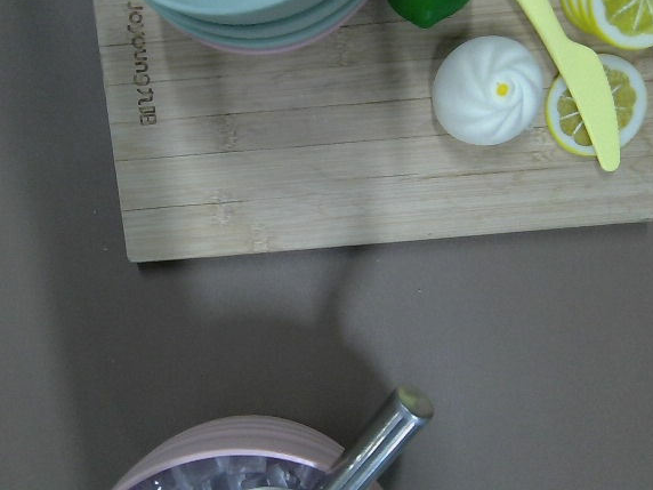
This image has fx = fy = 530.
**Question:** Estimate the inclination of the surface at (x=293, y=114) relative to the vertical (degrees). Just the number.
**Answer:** 90

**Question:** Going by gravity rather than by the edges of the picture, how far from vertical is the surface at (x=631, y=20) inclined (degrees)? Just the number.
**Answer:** 75

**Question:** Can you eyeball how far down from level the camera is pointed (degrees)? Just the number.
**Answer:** 78

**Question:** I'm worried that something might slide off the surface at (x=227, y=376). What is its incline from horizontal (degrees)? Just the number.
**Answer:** 0

